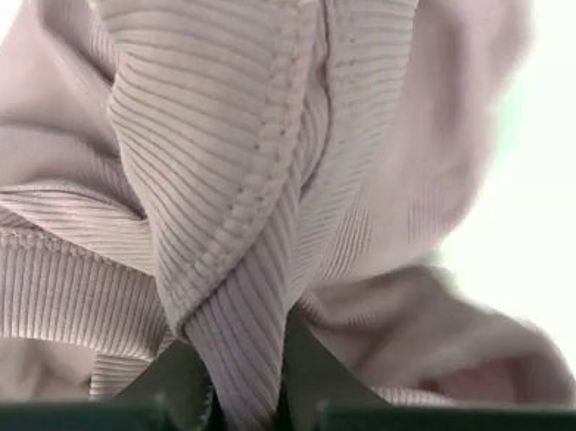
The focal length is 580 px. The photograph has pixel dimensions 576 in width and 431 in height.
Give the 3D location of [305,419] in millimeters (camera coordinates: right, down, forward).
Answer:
(2, 24, 67)

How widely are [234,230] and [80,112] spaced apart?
0.284 ft

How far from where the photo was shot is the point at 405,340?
0.652ft

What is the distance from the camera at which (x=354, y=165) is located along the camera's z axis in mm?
132

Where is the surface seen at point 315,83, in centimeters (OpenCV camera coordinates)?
(0.5, -2.5, 11.0)

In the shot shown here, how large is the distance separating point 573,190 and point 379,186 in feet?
0.325

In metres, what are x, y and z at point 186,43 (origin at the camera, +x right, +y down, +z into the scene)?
(-0.018, -0.031, 0.103)

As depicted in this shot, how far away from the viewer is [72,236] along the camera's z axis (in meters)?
0.140

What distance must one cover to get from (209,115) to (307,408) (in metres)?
0.054

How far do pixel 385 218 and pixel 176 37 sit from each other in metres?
0.094

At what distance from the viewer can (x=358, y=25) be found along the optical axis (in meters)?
0.113

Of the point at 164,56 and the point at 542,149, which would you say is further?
the point at 542,149

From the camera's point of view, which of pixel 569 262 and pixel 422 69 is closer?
pixel 422 69

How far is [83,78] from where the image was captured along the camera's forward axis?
0.155 metres

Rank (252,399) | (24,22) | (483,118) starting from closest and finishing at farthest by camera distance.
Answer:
(252,399) → (24,22) → (483,118)

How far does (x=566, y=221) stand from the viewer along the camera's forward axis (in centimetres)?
23.0

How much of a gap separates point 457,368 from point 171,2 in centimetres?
15.6

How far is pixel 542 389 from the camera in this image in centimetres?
20.5

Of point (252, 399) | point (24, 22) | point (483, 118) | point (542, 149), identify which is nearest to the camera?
point (252, 399)

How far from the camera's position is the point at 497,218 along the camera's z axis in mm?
226

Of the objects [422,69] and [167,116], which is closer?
[167,116]

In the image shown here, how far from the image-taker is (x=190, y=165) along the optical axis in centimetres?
10.3

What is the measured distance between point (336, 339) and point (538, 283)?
3.83 inches
